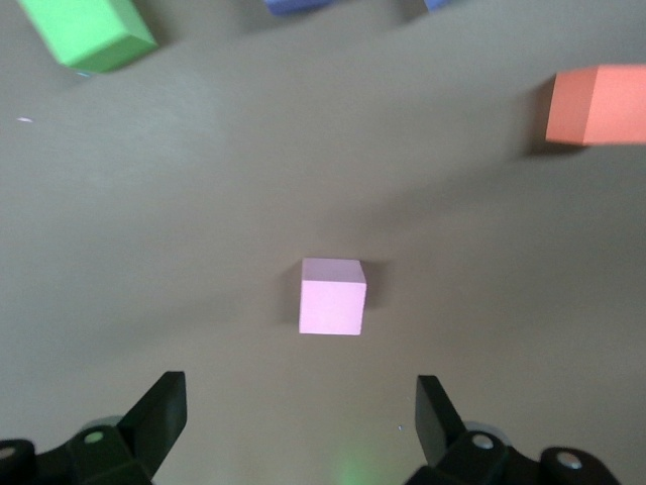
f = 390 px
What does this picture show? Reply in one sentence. A gripper with black fingers is above a grey surface with a pink block near the middle and green, blue and orange-red blocks around the edges.
Between the orange block at (598, 103) and the spot at pixel (144, 142), which is at greater depth? The spot at pixel (144, 142).
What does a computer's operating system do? It manages the computer's hardware and lets other programs run.
Checking: how far is the spot at pixel (518, 285) from my camera right now? 0.453 m.
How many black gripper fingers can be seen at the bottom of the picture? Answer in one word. Two
Which is more close to camera, the green block at (89, 33) or the spot at pixel (475, 455)? The spot at pixel (475, 455).
If you measured straight from the orange block at (598, 103) to the spot at pixel (423, 109) with a ruler, what would you get? 0.147 m.
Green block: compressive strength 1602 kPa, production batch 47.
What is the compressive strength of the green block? 1602 kPa
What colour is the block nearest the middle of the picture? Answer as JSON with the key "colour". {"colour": "pink"}
